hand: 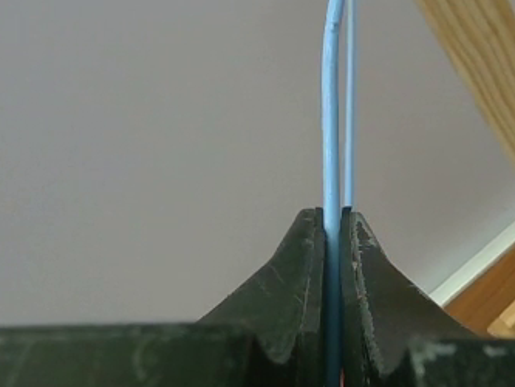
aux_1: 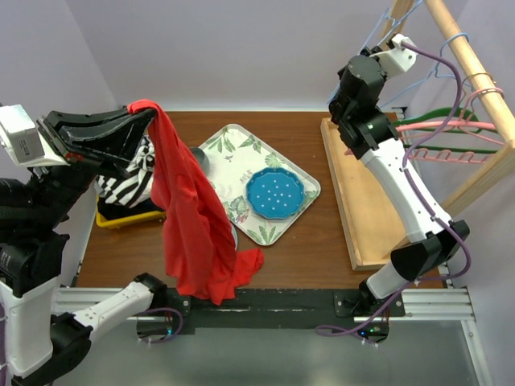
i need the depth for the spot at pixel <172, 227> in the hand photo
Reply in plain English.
Around 55.1 cm.
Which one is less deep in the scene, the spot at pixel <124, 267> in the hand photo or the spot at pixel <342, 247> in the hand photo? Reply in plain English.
That would be the spot at pixel <342, 247> in the hand photo.
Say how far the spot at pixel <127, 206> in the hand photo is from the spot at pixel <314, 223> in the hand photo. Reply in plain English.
41.1 cm or so.
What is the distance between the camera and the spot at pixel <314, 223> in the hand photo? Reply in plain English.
Approximately 13.3 cm.
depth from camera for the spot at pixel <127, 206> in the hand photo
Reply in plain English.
52.6 cm.
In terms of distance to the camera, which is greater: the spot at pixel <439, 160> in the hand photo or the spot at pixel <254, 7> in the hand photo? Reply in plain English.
The spot at pixel <439, 160> in the hand photo is more distant.
